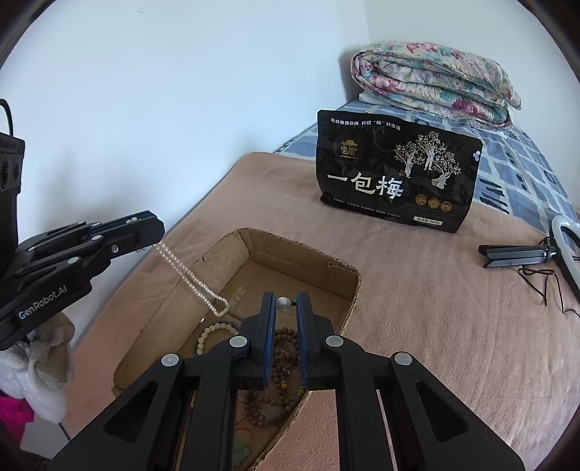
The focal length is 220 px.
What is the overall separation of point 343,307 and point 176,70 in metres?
0.462

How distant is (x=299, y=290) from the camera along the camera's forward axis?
0.854 ft

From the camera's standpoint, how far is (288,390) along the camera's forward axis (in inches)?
7.14

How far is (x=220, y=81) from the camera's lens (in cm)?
36.4

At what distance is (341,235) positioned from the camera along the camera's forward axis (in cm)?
31.0

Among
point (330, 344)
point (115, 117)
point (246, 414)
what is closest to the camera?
point (330, 344)

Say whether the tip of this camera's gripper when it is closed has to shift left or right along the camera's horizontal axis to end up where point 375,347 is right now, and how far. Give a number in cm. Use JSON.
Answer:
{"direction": "right", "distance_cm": 9.3}

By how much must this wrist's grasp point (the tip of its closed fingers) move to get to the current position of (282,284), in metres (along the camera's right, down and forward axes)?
(-0.004, 0.017, 0.140)

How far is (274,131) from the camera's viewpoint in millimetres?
554

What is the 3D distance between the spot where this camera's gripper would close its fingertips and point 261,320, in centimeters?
3.9

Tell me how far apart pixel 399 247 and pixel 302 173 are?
0.239 m

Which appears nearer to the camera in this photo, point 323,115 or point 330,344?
point 330,344

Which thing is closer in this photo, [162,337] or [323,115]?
[162,337]

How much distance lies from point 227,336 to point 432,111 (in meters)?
0.981

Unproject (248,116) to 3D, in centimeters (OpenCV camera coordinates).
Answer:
(-8.6, -29.3, 46.4)

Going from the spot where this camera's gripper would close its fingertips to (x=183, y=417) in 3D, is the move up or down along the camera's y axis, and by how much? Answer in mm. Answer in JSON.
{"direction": "down", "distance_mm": 21}

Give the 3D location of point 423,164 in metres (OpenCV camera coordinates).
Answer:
(0.178, -0.099, 0.237)

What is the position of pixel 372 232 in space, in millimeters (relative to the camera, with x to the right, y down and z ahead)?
(125, -12, 304)

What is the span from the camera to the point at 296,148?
549 millimetres

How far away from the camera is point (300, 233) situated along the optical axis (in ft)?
1.072

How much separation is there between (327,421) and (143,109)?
0.492 m

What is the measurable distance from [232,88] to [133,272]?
0.423 metres

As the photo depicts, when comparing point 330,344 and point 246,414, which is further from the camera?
point 246,414

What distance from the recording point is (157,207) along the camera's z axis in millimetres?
365

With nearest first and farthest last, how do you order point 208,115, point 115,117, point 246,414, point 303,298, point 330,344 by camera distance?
point 330,344 < point 303,298 < point 246,414 < point 115,117 < point 208,115

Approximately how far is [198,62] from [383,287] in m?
0.491

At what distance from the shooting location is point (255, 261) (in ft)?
0.978
